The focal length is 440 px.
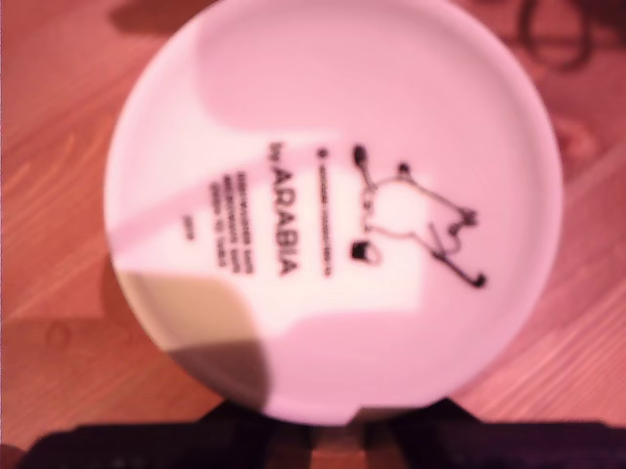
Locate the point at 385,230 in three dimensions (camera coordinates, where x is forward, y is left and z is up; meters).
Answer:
(0.071, -0.010, 0.002)

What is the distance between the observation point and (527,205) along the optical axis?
0.235 ft

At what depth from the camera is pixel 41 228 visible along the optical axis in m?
0.176

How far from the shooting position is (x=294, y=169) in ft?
0.231

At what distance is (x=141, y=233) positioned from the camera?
0.223ft

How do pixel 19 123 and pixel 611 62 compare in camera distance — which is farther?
pixel 611 62

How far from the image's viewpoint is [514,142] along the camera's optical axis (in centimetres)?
7.1

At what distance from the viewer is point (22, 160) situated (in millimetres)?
179

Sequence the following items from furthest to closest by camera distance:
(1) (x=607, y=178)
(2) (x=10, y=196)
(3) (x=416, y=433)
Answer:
(1) (x=607, y=178)
(2) (x=10, y=196)
(3) (x=416, y=433)

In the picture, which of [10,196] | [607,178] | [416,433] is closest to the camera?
[416,433]

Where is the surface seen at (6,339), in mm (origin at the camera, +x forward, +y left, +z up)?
(169, 121, -37)

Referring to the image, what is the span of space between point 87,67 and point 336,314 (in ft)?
0.580

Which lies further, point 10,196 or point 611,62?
point 611,62

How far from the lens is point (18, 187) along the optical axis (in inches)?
6.99

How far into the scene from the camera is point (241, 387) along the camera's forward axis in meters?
0.069

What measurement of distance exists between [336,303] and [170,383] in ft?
0.420

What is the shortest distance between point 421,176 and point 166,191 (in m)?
0.040

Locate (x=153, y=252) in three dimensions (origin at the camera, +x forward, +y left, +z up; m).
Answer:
(0.068, 0.026, -0.001)

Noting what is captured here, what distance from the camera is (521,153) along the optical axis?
71 mm

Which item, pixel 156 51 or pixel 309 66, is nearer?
pixel 309 66

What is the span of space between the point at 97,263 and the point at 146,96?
0.130m

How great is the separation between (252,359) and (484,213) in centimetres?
4.4

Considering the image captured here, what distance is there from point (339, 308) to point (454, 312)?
0.018 meters
